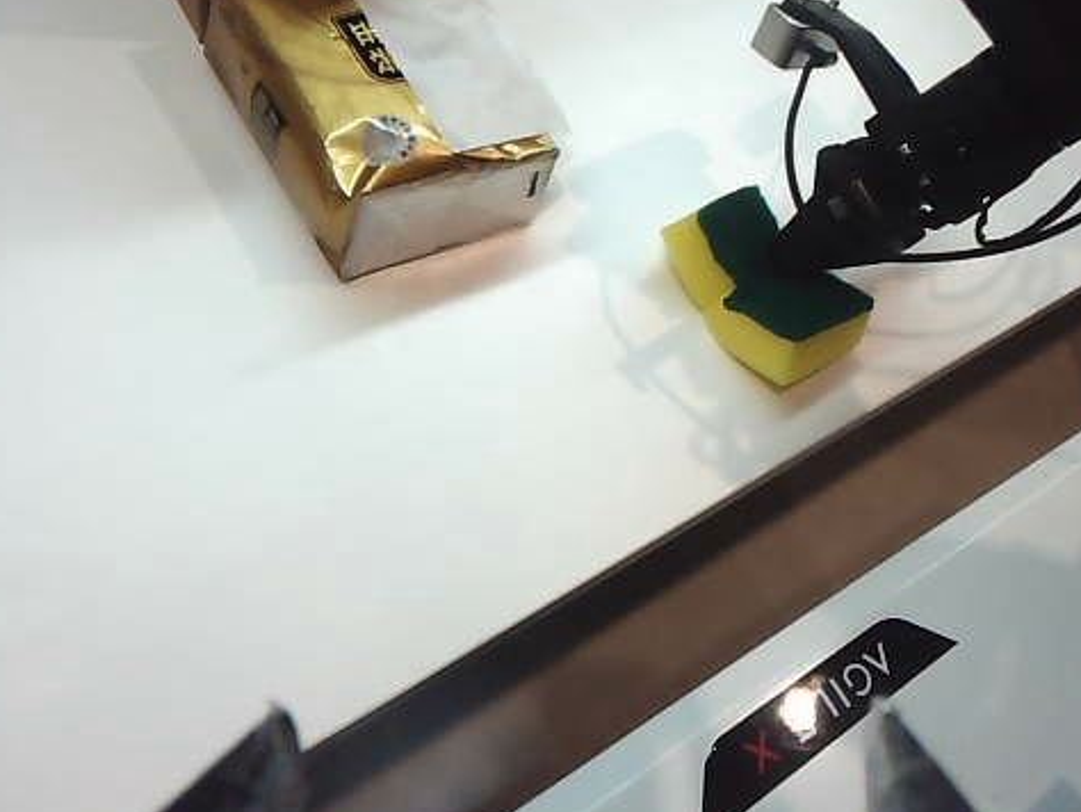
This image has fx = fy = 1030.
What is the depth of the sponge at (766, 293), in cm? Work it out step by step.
Physical span ≈ 10.1 cm
Edges: (688, 218), (836, 360)
Span in the image = √((836 − 688)² + (360 − 218)²) = 205 px
Depth = focal length × physical span ÷ span in the image = 1030 × 10.1 ÷ 205 = 50.7 cm
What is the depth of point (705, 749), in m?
0.404
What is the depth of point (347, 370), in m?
0.432
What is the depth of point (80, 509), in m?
0.369
